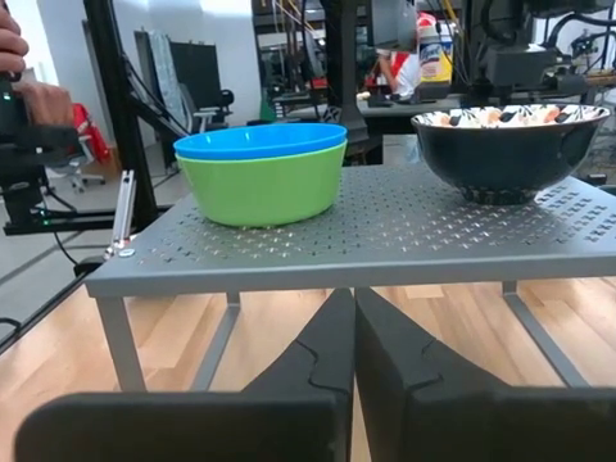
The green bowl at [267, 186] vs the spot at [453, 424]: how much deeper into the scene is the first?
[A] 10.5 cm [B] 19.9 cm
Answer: B
